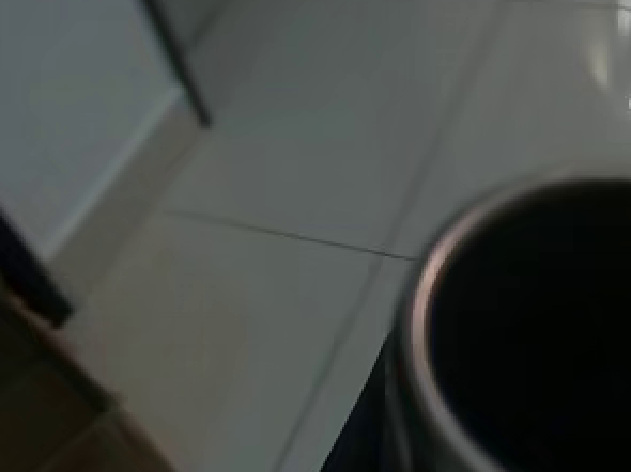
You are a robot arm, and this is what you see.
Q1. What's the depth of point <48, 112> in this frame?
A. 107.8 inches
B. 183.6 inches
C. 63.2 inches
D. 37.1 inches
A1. D

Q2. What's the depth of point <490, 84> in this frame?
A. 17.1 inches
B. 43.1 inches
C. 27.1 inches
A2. B

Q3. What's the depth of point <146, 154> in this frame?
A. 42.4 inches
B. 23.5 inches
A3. A

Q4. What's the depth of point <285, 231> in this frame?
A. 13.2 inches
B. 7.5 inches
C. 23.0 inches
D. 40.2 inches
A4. D

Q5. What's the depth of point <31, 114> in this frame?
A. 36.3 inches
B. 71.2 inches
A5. A

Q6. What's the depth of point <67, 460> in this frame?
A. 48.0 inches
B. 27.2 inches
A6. B

